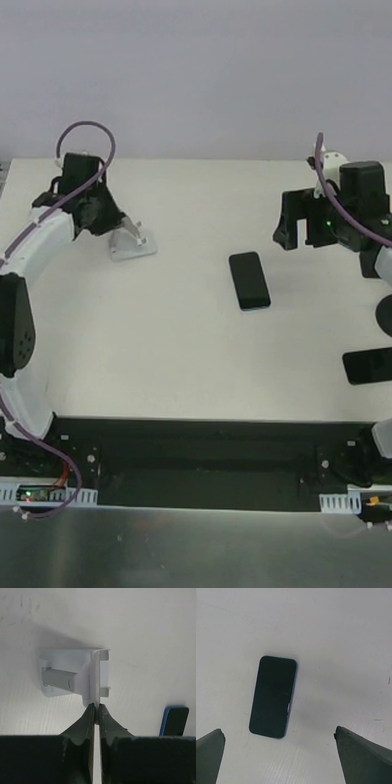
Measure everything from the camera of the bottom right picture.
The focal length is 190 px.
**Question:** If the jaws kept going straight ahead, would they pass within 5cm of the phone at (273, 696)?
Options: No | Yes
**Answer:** No

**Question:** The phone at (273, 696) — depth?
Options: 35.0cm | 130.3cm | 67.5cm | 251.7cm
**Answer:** 35.0cm

